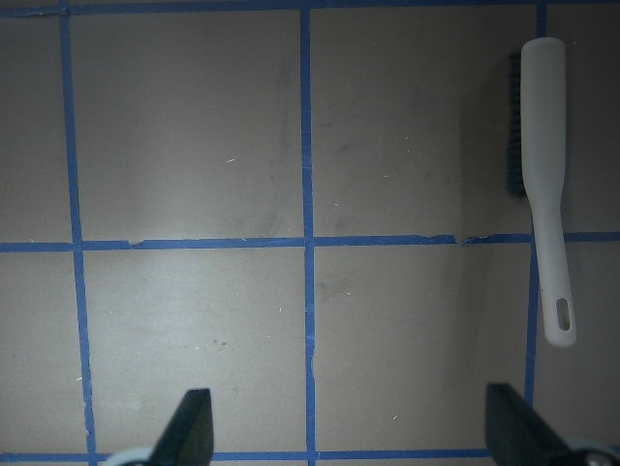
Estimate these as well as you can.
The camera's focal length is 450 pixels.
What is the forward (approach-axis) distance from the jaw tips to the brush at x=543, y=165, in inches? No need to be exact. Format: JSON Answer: {"answer_in": 10}
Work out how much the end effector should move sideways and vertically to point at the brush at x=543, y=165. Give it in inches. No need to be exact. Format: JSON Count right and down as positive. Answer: {"right_in": 8, "down_in": -4}
